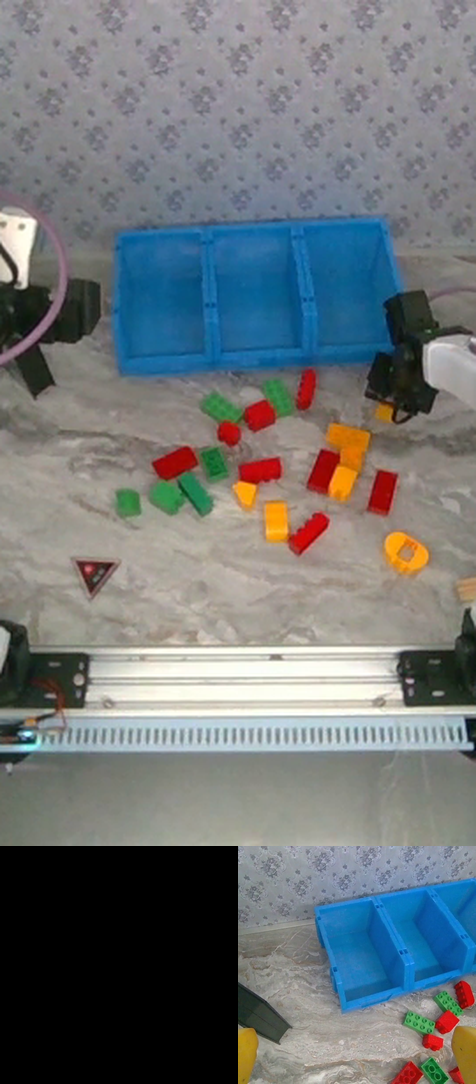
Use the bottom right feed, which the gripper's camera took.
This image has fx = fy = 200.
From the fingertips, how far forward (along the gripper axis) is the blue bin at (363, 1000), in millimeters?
268

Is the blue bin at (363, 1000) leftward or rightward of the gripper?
right

